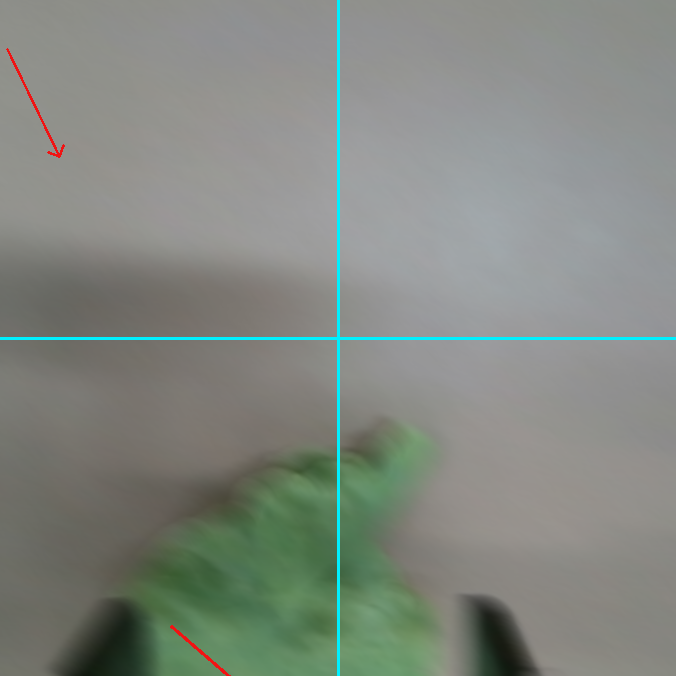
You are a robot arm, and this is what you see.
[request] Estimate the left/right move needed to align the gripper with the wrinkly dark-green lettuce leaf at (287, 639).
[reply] left by 12 millimetres
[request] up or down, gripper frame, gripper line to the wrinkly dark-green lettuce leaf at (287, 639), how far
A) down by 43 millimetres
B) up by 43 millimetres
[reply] A
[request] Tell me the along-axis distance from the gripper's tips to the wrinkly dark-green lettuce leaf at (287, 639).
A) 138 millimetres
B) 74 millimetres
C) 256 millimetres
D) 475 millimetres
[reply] B
